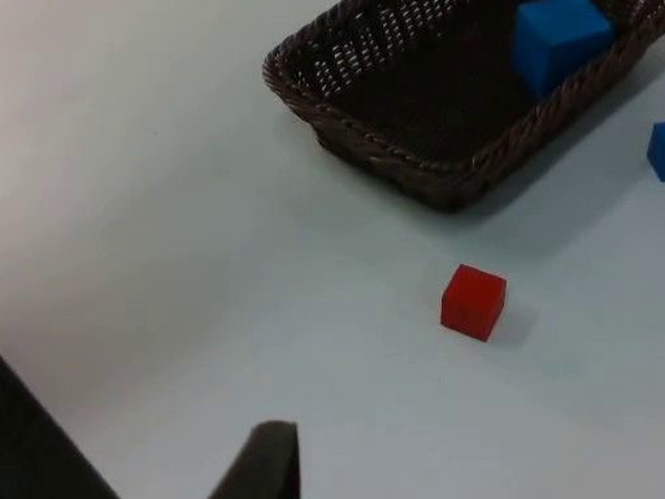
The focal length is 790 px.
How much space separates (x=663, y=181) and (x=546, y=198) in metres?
0.08

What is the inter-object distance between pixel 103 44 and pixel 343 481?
1.551 feet

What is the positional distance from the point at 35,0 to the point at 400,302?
0.51 meters

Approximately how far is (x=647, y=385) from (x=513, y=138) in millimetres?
164

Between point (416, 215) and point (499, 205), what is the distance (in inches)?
2.23

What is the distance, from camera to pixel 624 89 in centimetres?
61.2

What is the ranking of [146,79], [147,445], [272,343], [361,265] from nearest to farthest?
[147,445] → [272,343] → [361,265] → [146,79]

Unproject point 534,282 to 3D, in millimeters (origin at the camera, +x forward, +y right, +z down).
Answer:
(492, 125, 21)

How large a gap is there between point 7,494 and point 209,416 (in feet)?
3.04

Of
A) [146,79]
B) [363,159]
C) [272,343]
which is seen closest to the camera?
[272,343]

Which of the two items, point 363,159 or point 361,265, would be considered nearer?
point 361,265

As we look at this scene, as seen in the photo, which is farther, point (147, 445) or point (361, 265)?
point (361, 265)

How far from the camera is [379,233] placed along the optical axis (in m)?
0.53

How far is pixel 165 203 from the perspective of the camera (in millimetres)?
567

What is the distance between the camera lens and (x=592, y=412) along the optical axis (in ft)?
1.41

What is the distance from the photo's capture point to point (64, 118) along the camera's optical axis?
0.64 metres

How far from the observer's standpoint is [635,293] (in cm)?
48.1

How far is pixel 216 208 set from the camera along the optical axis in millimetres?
559

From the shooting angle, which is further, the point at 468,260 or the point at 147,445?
the point at 468,260

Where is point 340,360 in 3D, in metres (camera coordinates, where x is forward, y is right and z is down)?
(0.464, 0.005, 0.066)

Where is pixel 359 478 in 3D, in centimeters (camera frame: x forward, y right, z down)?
(41.4, 1.4, 12.0)

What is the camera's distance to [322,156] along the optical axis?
588 millimetres

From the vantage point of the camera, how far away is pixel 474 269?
18.41 inches
